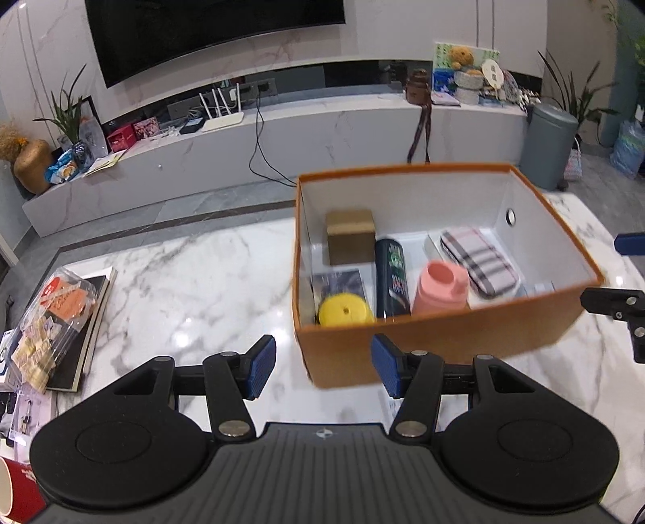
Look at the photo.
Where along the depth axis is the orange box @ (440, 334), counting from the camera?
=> 0.21 meters
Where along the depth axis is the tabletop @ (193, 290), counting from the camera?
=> 0.39 meters
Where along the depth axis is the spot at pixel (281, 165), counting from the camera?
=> 1.30 meters
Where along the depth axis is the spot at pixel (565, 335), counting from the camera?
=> 0.27 meters
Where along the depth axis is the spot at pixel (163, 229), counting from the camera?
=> 1.20 meters
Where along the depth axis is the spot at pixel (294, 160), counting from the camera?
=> 1.28 meters
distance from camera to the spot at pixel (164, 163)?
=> 1.22 meters
